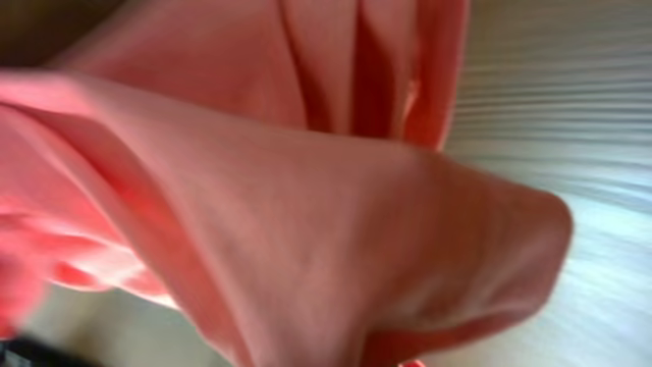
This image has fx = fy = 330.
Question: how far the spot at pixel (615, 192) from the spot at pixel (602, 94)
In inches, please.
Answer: Best guess: 1.1 inches.

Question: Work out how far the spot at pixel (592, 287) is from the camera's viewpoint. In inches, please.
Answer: Around 4.3 inches.

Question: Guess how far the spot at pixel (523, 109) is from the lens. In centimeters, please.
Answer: I'd say 8.7 centimeters.

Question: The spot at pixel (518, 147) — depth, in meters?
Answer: That's 0.093 meters.

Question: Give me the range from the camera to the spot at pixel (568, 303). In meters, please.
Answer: 0.115 meters, roughly.

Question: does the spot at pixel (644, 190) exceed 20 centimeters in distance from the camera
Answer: No

